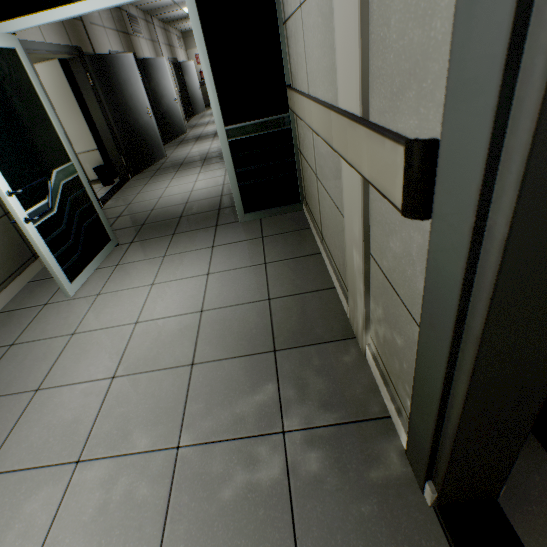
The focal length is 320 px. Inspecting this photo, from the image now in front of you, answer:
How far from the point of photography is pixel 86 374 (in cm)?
196

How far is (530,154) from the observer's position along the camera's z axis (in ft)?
1.59

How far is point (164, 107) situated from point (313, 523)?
10029 mm

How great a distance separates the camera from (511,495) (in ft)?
3.79

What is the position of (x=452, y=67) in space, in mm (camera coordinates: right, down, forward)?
(311, -360, 580)

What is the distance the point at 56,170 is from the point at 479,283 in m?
3.34

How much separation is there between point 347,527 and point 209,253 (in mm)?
2360

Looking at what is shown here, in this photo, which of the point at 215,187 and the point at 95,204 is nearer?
the point at 95,204

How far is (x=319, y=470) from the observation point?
1305 mm

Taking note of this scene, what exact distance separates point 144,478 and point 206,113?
50.9 ft

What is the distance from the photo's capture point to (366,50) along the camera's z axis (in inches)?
39.3

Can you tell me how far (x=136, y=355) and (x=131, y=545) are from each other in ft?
3.44

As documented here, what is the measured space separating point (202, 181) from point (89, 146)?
2.70m

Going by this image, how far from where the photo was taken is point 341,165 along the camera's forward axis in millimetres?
1472

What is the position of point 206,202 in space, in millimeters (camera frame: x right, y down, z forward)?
(-914, -958, 4281)

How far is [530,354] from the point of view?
73cm

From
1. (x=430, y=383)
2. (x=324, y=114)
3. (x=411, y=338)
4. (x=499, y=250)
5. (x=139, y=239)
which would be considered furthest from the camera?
(x=139, y=239)

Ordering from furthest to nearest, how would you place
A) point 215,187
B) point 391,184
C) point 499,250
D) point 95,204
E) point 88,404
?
point 215,187, point 95,204, point 88,404, point 391,184, point 499,250

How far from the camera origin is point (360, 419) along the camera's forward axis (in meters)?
1.46

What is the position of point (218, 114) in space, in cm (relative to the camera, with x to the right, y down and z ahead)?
(-51, -146, 293)

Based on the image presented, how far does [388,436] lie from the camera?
1379 mm

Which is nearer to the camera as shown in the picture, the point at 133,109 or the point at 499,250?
the point at 499,250
